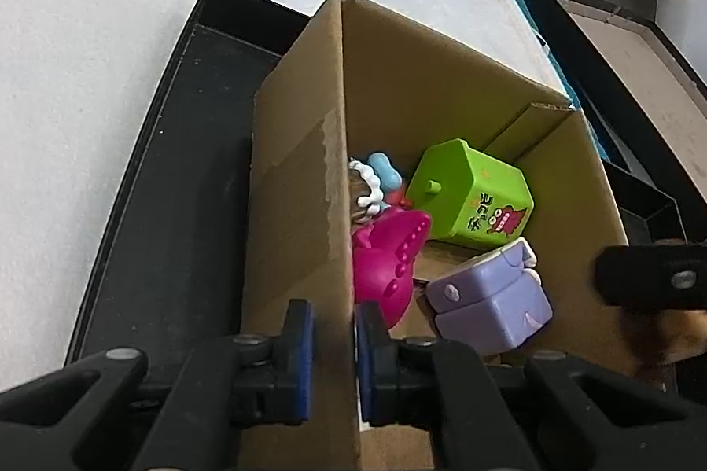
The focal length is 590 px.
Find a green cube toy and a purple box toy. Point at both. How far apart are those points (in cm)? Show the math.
Green cube toy: pixel (475, 197), depth: about 28.8 cm
Purple box toy: pixel (488, 303), depth: about 26.2 cm
Offset across the image: about 4.9 cm
Depth offset = 28.8 - 26.2 = 2.6 cm
Distance = sqrt(offset across the image^2 + depth offset^2) = sqrt(4.9^2 + 2.6^2) = 5.5 cm
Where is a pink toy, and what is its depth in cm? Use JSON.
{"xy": [383, 247], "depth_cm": 26.0}
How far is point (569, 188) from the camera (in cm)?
29.3
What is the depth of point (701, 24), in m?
0.875
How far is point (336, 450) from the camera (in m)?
0.133
